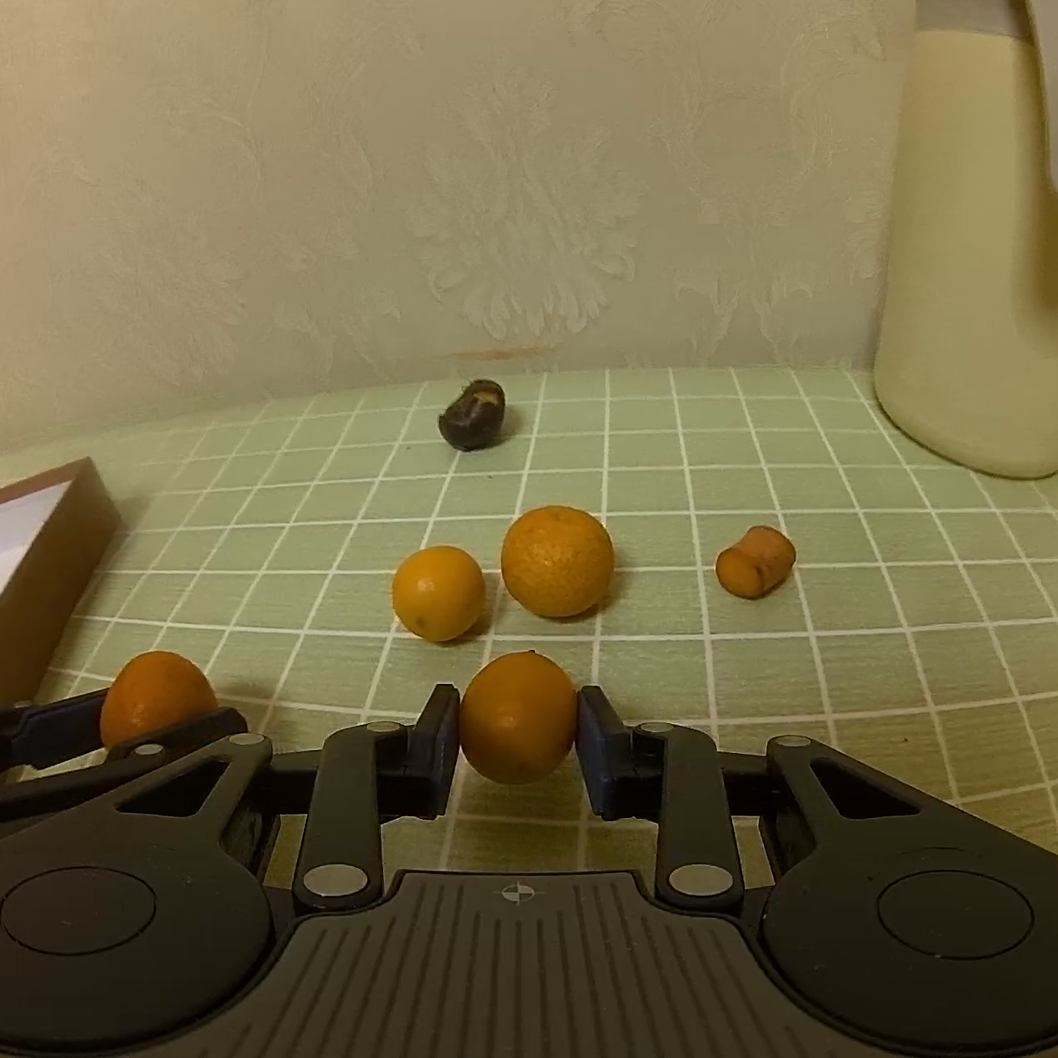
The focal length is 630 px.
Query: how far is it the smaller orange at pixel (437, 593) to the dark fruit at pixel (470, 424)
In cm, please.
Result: about 12.7 cm
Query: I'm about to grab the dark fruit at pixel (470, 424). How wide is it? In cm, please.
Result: about 3.9 cm
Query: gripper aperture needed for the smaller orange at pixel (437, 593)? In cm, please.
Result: about 3.3 cm
